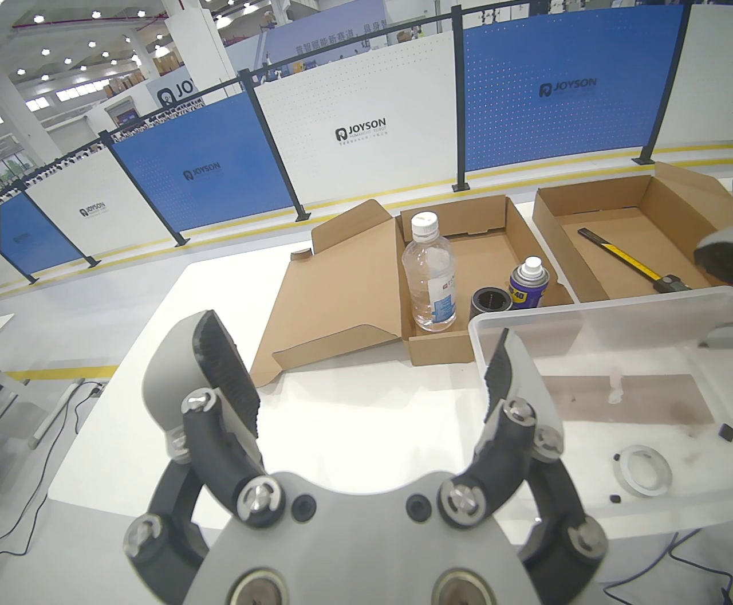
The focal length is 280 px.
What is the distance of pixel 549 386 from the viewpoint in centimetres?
33.5

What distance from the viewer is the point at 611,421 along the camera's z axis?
0.292 meters

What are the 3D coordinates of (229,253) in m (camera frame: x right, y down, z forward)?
(-1.263, -0.580, 2.594)

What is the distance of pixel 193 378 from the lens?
0.090 m

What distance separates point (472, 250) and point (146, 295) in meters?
2.940

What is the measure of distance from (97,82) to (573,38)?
3970 mm

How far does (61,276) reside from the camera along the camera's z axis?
342.7cm

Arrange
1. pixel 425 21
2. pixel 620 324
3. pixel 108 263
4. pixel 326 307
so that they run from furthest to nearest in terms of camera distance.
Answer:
pixel 108 263
pixel 425 21
pixel 326 307
pixel 620 324

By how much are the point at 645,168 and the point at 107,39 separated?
4560mm

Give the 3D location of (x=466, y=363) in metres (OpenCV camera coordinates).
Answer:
(0.148, 0.069, 0.385)

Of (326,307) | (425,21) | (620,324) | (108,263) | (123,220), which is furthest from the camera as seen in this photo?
(108,263)

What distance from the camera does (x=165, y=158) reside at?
2.393 metres

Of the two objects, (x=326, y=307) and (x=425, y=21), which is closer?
(x=326, y=307)

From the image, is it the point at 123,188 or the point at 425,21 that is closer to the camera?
the point at 425,21

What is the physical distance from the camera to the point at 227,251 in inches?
103.89

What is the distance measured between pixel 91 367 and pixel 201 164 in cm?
191.8

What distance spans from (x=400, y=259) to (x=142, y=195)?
11.097 feet

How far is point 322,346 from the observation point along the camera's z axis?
0.387m

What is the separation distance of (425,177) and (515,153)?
2.402ft

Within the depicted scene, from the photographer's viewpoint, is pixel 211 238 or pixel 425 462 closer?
pixel 425 462

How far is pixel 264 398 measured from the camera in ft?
1.392

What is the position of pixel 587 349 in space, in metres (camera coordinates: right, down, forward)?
(0.293, 0.046, 0.343)

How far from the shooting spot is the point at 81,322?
96.82 inches
